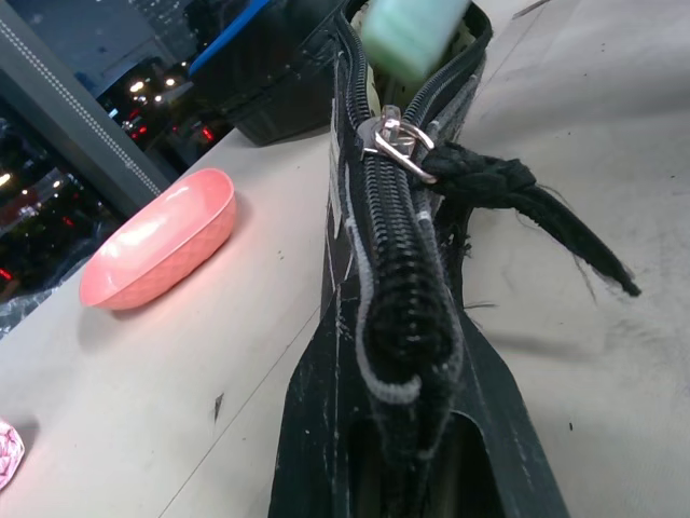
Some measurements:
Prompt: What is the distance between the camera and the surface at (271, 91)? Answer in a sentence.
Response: The z-distance from the camera to the surface at (271, 91) is 39.7 cm.

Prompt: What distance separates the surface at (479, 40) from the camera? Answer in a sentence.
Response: The surface at (479, 40) has a depth from the camera of 10.9 cm.

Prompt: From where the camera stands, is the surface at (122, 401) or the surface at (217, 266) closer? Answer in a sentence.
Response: Of the surface at (122, 401) and the surface at (217, 266), the shallower in depth is the surface at (122, 401).

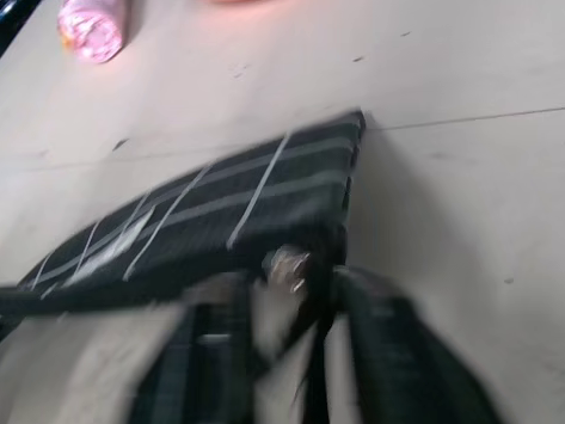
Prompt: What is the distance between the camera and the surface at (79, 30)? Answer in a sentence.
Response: The z-distance from the camera to the surface at (79, 30) is 43.0 cm.

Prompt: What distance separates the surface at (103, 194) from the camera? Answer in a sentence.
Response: The surface at (103, 194) has a depth from the camera of 32.3 cm.

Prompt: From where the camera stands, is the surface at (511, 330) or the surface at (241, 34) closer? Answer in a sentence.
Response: Of the surface at (511, 330) and the surface at (241, 34), the shallower in depth is the surface at (511, 330).

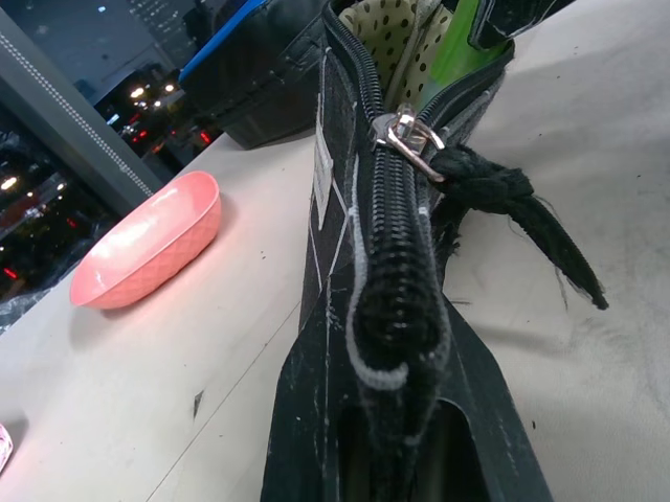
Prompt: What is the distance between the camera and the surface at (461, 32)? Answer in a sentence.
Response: The z-distance from the camera to the surface at (461, 32) is 12.1 cm.

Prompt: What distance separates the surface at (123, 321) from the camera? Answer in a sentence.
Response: The surface at (123, 321) has a depth from the camera of 32.7 cm.

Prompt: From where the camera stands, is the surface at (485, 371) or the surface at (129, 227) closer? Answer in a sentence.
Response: Of the surface at (485, 371) and the surface at (129, 227), the shallower in depth is the surface at (485, 371).

